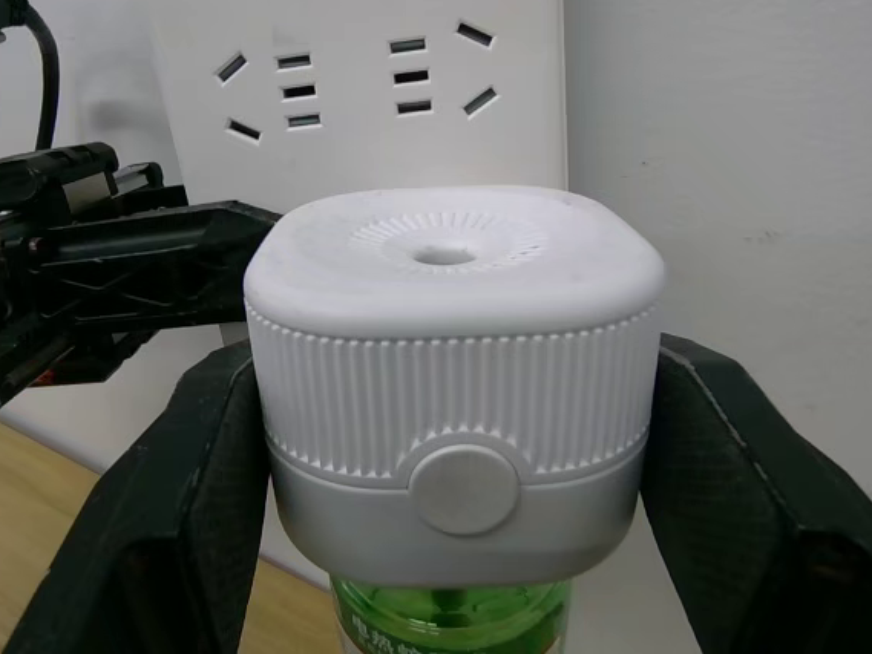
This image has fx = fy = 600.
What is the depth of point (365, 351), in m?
0.07
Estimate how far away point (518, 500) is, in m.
0.07
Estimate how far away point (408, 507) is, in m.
0.07
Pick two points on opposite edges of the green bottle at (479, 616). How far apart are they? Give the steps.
True span ~ 3.6 cm
Edge pixels: (337, 616), (566, 617)
Apparent span = sqrt((566 - 337)**2 + (617 - 616)**2) = 229 px
